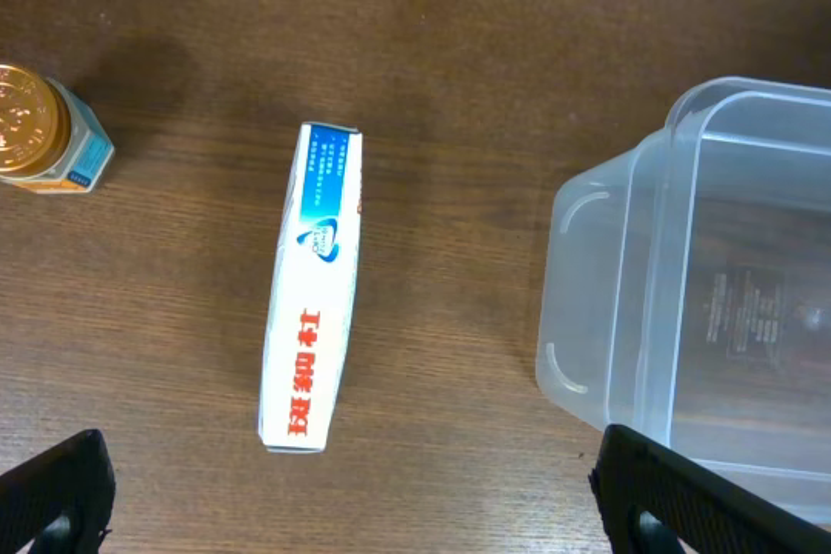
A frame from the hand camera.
To place the box @ (314, 279) at the gold lid, the robot would have to move it horizontally to the left in the image.
Toward the box @ (314, 279), the gold lid must move in the image in this vertical direction: down.
